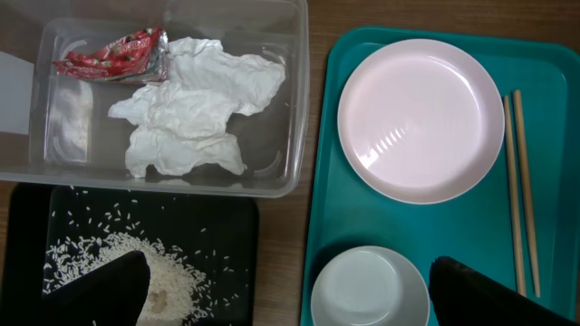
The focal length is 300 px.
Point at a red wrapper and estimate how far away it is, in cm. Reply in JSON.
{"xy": [130, 62], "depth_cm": 31.8}
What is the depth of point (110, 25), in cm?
34.4
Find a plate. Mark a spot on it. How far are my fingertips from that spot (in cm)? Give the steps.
Where the fingertips would meet: at (288, 268), depth ≈ 9.5 cm
Plate: at (421, 109), depth ≈ 34.8 cm
Ahead = object depth − fingertip depth = 34.8 − 9.5 = 25.3 cm
Right of the fingertips ≈ 15.6 cm
Down from the fingertips ≈ -9.9 cm
Distance = √(ahead² + right² + down²) = √(25.3² + 15.6² + (-9.9)²) = 31.3 cm
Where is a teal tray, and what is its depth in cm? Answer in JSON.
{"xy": [459, 229], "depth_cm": 34.6}
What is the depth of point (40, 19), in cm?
32.4
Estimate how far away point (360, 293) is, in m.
0.34
